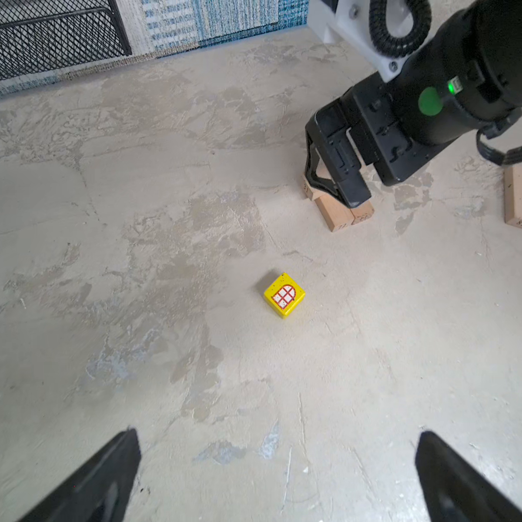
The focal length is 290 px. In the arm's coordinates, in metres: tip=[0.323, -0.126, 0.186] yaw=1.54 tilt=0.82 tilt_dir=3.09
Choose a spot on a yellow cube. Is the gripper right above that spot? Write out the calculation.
Yellow cube: pixel (284, 294)
Spot straight below the gripper: (269, 387)
Gap right in the image ~ 0.013 m
Gap up in the image ~ 0.075 m
Image right, in the arm's axes = (cos(yaw), sin(yaw)) = (cos(1.54), sin(1.54)) = (0.031, 1.000)
Image up, in the arm's axes = (-sin(yaw), cos(yaw)) = (-1.000, 0.031)
Move = gap right * image right + gap up * image up = 0.013 * (0.031, 1.000) + 0.075 * (-1.000, 0.031) = (-0.075, 0.015) m
Target = tip + move = (0.323, -0.126) + (-0.075, 0.015) = (0.248, -0.111) m
Length of the move = sqrt((-0.075)**2 + 0.015**2) = 0.076 m
Lined up (within 0.02 m)? 0.076 >= 0.02, so no
